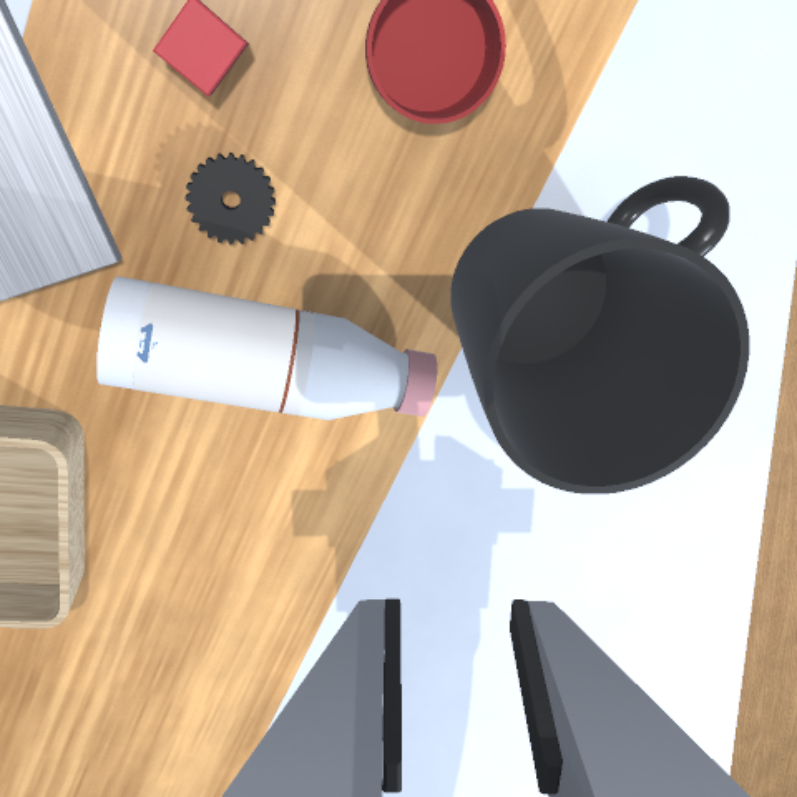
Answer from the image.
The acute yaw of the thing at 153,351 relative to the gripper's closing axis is 13°.
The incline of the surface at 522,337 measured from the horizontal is 0°.
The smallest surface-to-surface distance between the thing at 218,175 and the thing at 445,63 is 59 millimeters.
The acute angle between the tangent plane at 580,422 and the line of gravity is 5°.
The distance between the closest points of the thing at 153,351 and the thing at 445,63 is 90 millimeters.
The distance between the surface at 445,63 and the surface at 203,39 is 101 millimeters.
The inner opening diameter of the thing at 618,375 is 92 millimeters.
